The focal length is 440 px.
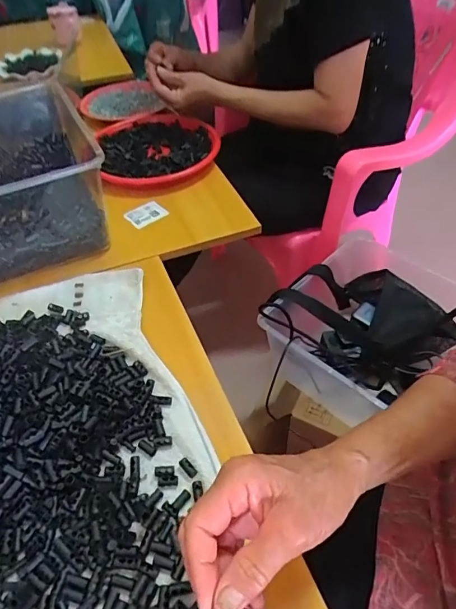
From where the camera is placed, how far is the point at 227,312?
3.599 ft

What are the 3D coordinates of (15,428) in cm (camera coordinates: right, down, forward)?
(-20.1, 11.7, 41.8)

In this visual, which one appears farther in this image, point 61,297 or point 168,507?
point 61,297

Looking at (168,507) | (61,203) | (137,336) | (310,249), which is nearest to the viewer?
(168,507)

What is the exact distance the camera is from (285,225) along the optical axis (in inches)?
47.75

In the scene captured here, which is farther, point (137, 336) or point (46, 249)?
point (46, 249)

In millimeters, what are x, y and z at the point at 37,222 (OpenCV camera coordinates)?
(-279, -120, 648)

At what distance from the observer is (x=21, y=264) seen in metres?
0.590

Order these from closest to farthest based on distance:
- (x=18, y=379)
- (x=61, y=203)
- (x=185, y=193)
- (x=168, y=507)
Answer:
(x=168, y=507)
(x=18, y=379)
(x=61, y=203)
(x=185, y=193)

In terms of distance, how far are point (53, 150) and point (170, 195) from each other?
21.1cm

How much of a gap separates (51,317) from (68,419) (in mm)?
161

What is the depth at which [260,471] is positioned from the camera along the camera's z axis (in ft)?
0.920

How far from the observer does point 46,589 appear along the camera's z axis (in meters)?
0.351

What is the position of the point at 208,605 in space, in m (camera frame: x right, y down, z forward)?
(-0.011, 0.175, 0.256)

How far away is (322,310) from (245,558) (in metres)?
0.526

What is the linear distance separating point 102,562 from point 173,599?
0.218ft

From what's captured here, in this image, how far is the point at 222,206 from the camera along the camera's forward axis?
70.5 cm

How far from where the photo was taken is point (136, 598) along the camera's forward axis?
0.344 metres

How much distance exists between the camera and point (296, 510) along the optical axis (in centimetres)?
26.8

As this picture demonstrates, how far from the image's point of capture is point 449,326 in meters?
0.763

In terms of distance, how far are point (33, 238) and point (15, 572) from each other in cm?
38.1

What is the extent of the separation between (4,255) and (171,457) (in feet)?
1.128

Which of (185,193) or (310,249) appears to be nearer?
(185,193)
